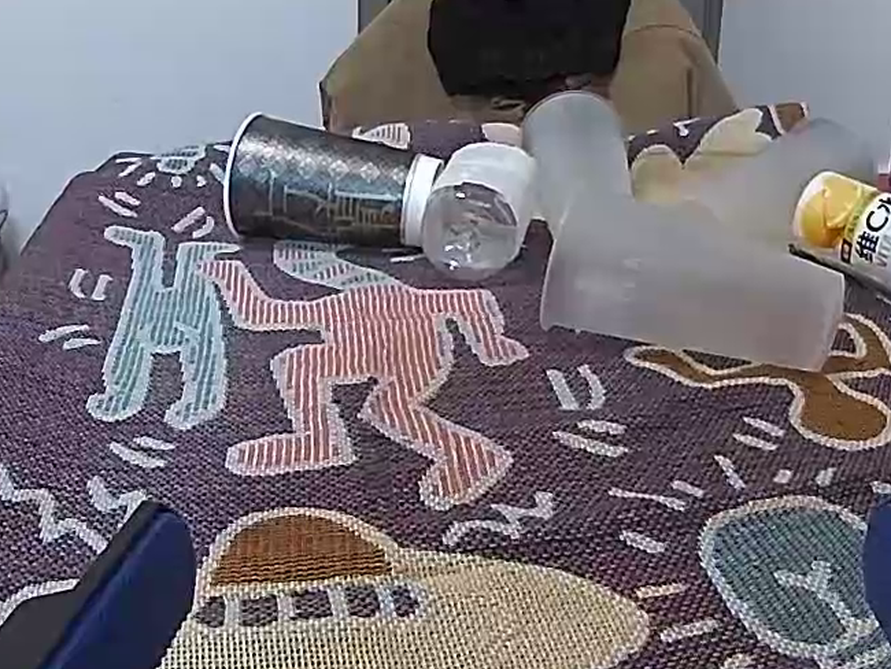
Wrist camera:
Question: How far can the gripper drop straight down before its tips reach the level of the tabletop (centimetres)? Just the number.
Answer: 14

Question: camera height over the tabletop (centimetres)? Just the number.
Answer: 23

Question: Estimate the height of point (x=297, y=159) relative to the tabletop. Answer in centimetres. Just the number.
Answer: 6

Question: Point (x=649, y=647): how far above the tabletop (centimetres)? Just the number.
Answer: 0

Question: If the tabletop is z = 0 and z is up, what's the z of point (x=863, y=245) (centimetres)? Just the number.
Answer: 3

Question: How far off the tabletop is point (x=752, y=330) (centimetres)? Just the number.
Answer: 2

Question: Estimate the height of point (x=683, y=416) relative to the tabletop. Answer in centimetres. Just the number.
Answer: 0

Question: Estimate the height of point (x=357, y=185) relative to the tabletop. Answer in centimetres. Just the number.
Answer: 5

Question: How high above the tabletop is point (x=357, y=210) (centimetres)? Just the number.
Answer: 3

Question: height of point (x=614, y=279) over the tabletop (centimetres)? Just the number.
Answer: 4

